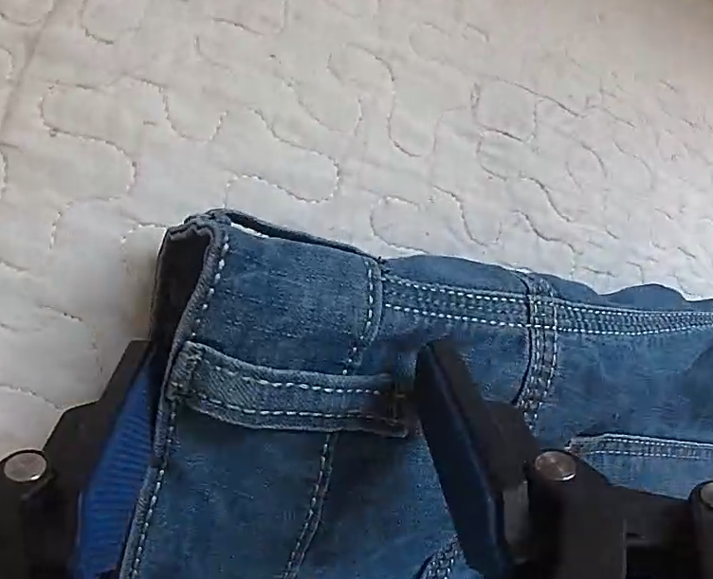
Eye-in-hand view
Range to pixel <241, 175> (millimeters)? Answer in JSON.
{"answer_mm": 157}

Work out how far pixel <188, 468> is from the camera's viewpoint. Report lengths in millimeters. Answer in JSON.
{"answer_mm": 114}

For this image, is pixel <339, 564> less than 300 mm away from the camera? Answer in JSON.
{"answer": true}

